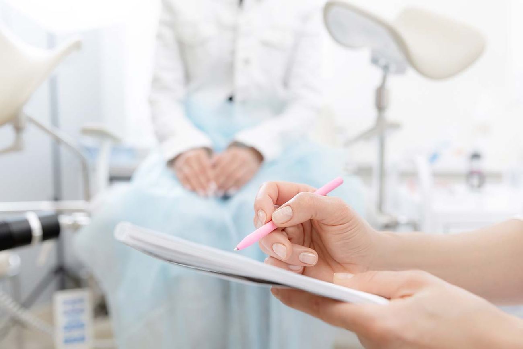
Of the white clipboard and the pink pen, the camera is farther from the pink pen.
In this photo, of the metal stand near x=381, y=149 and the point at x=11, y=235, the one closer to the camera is the point at x=11, y=235.
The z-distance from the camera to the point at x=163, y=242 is 46.9 cm.
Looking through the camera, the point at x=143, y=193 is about 104.5 cm away.
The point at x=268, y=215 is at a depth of 56.1 cm.
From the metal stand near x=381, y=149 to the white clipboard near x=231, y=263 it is 78.5 cm.
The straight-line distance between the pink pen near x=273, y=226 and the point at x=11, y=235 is 48.9 cm.
